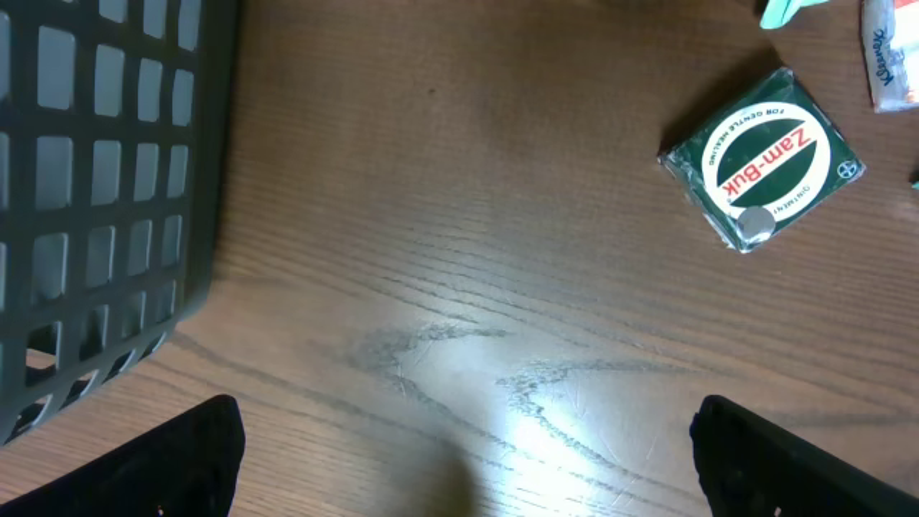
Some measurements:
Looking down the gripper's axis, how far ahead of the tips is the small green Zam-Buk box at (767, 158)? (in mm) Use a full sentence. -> The approach depth from the fingertips to the small green Zam-Buk box at (767, 158) is about 143 millimetres.
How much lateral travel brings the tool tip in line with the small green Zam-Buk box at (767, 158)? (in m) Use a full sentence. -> Centering the tool tip on the small green Zam-Buk box at (767, 158) calls for a sideways translation of 0.142 metres right.
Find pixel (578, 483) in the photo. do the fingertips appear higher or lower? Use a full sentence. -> In the photo, the fingertips appear higher than pixel (578, 483).
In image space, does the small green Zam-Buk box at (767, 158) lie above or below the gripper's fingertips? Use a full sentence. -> In the photo, the small green Zam-Buk box at (767, 158) is above the gripper's fingertips.
